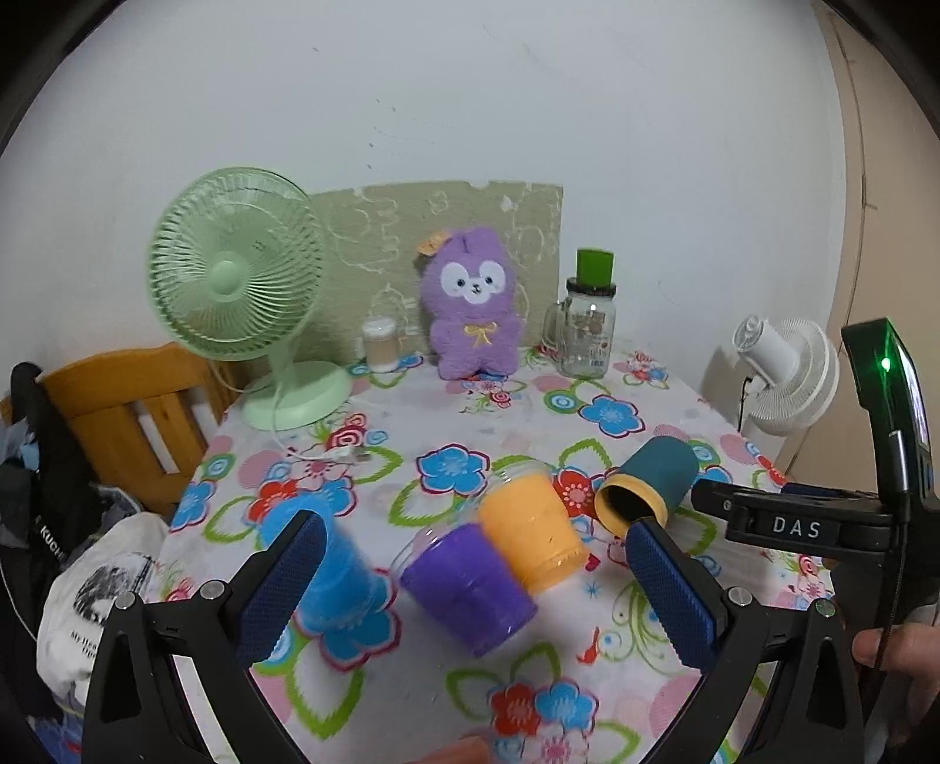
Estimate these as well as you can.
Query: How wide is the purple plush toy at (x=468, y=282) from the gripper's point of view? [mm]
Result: 123 millimetres.
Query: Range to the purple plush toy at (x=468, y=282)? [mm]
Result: 484 millimetres.
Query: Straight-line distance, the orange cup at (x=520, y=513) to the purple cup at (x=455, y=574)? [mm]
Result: 67 millimetres.
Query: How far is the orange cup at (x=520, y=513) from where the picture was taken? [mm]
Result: 244 millimetres.
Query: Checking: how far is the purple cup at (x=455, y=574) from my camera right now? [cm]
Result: 20.0 centimetres.
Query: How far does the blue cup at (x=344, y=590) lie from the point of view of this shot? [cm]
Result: 21.7 centimetres.
